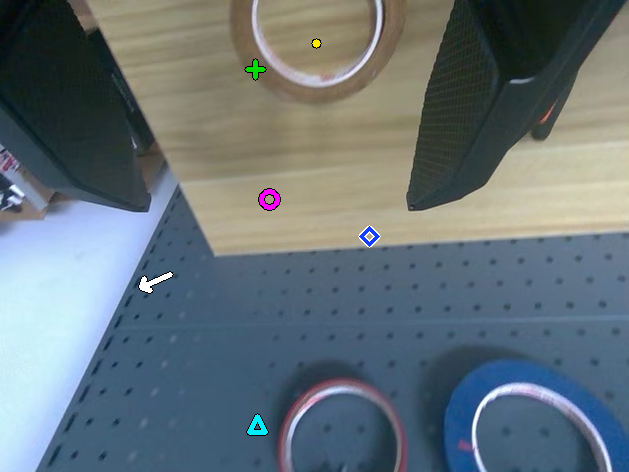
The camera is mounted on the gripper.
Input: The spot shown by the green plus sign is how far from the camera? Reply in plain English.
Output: It's roughly 267 mm from the lens.
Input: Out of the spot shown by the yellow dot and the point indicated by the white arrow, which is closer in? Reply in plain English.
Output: That's the spot shown by the yellow dot.
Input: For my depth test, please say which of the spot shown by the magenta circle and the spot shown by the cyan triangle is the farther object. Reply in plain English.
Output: The spot shown by the magenta circle lies farther out.
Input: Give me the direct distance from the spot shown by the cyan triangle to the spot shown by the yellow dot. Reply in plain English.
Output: It comes to 267 mm.
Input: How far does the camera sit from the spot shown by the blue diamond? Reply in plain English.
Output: Its depth is about 385 mm.
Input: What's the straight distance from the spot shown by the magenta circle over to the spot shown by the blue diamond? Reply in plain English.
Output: Estimated: 106 mm.
